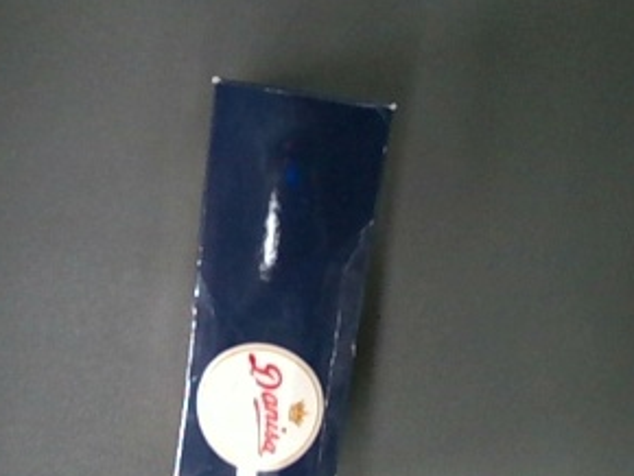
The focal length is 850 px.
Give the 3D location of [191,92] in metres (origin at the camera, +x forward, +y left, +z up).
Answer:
(0.298, 0.045, 0.051)

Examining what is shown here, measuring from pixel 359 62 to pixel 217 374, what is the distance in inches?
5.75

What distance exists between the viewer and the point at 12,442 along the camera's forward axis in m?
0.31

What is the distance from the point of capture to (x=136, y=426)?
0.31 meters

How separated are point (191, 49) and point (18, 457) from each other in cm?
16.5

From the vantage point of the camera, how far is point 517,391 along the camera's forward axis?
31.8cm

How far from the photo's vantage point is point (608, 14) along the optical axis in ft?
0.99

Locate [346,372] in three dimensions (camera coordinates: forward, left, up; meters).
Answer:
(0.201, -0.006, -0.032)

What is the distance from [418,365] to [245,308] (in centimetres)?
13.7

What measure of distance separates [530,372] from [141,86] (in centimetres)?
17.4

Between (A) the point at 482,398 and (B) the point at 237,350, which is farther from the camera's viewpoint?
(A) the point at 482,398

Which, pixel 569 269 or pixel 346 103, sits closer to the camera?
pixel 346 103

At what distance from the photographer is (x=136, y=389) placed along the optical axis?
30.9 centimetres

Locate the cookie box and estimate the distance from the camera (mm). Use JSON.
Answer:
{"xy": [274, 383], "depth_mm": 195}

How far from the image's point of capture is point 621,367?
319mm

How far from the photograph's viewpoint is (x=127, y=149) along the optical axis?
0.978 feet

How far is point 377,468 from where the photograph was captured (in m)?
0.32

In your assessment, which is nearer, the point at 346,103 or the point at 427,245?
the point at 346,103
